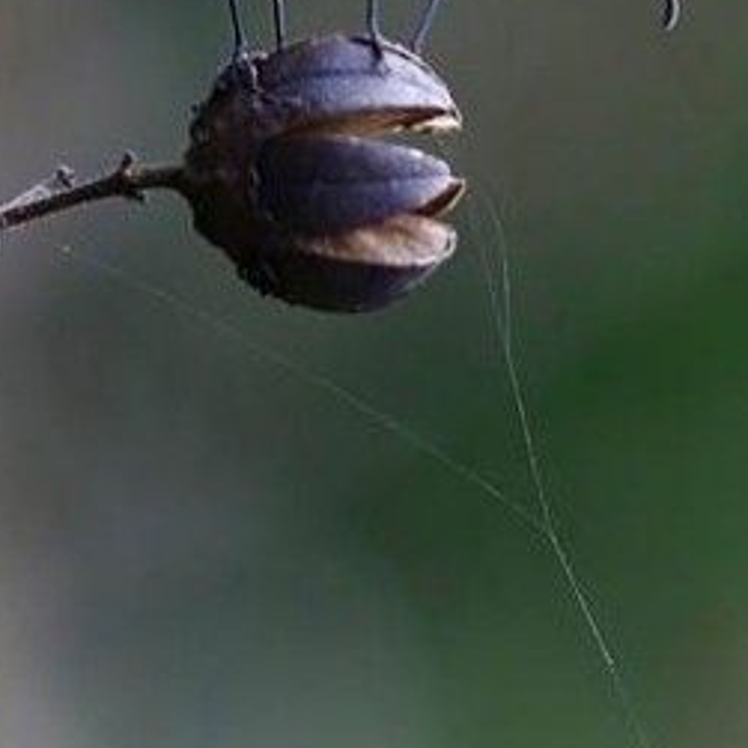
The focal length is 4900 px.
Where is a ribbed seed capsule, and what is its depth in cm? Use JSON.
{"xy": [326, 171], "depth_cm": 21.8}
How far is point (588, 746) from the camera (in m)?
0.38
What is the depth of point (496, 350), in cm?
38.9
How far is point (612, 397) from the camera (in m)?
0.40
